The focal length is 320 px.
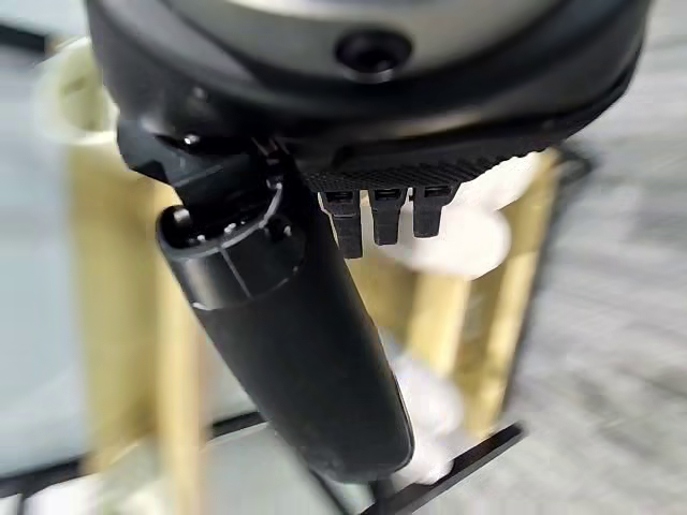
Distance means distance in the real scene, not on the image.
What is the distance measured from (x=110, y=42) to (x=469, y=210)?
0.413 m

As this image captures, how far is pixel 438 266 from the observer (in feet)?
1.515

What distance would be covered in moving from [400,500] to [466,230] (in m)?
0.379

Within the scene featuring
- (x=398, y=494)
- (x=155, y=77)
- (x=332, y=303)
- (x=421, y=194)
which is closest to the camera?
(x=155, y=77)

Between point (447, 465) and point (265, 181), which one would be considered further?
point (447, 465)

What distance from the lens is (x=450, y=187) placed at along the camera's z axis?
3.87 inches

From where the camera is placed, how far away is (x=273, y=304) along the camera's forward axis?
6.0 cm

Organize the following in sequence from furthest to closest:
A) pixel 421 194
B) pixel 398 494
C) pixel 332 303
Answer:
pixel 398 494, pixel 421 194, pixel 332 303

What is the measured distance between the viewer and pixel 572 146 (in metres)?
0.544

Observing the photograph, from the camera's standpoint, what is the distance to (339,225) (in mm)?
133

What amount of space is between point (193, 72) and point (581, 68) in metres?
0.052

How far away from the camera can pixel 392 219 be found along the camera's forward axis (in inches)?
5.44

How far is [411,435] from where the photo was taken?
98 mm

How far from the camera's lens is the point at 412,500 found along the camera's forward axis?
1.451 feet

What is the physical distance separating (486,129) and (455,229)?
0.395 meters

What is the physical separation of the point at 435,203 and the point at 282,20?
9.3 centimetres

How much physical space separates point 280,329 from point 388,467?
0.182 ft

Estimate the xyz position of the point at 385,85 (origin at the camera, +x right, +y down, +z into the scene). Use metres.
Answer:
(0.006, -0.025, 0.045)

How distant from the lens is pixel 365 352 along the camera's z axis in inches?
2.90

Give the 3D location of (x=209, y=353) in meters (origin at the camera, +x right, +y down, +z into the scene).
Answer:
(-0.113, 0.074, 0.276)

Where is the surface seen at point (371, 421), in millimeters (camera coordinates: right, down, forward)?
(7, 38, 79)

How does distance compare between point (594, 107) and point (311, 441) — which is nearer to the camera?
point (594, 107)

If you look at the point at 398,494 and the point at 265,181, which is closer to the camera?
the point at 265,181
